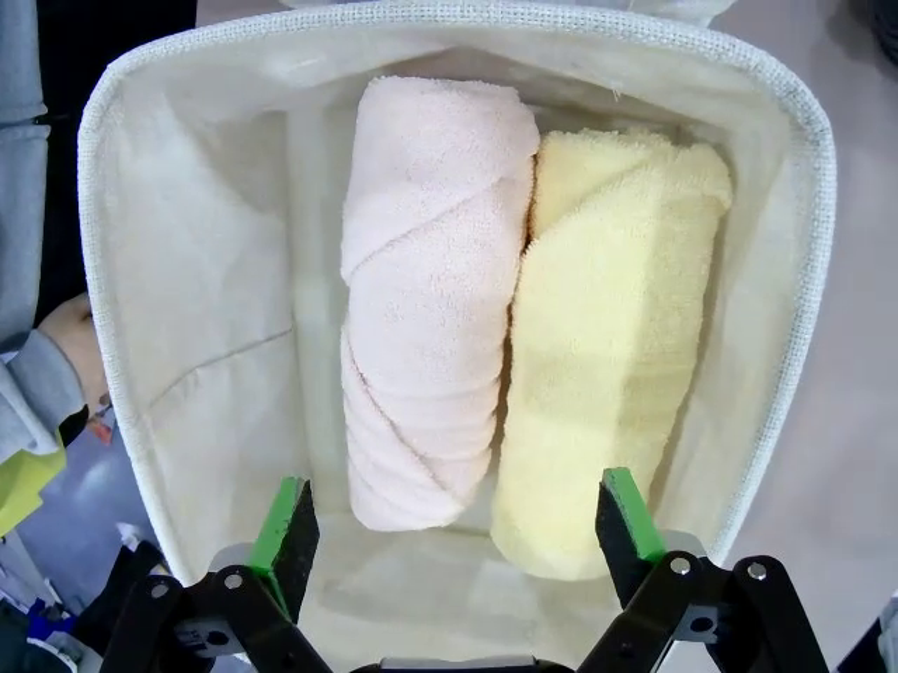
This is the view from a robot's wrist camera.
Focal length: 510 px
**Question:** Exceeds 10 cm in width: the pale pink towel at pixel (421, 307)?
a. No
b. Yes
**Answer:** a

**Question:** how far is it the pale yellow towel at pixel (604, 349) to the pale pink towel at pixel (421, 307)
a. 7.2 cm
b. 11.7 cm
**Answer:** a

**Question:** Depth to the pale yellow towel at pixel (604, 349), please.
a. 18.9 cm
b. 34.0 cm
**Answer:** a

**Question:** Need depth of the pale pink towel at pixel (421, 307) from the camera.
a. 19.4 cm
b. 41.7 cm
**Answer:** a

